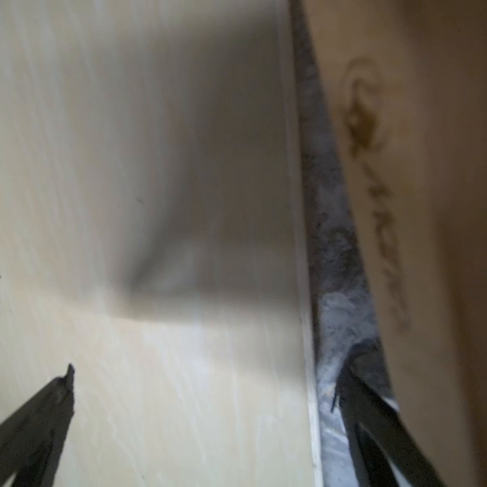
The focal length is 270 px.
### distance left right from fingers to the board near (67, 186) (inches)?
2.4 in left

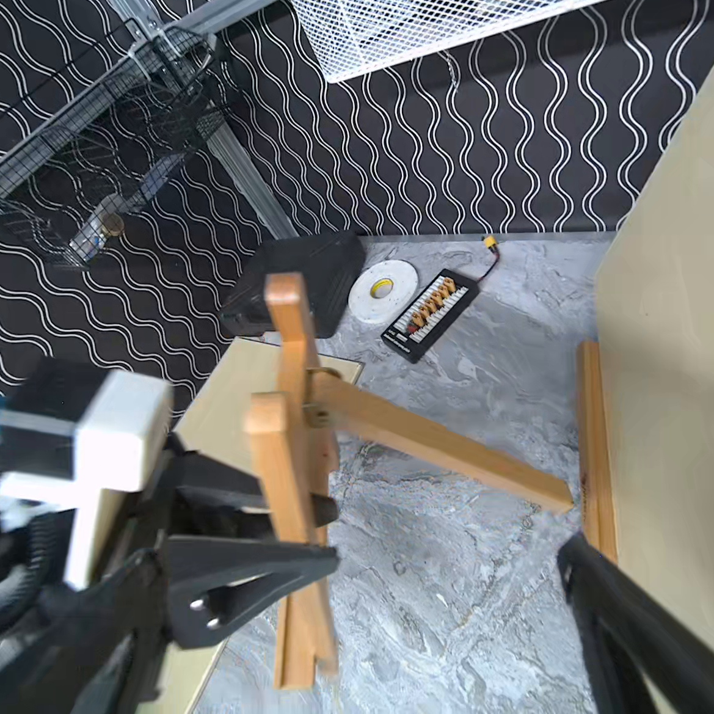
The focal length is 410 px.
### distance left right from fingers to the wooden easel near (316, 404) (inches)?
1.1 in left

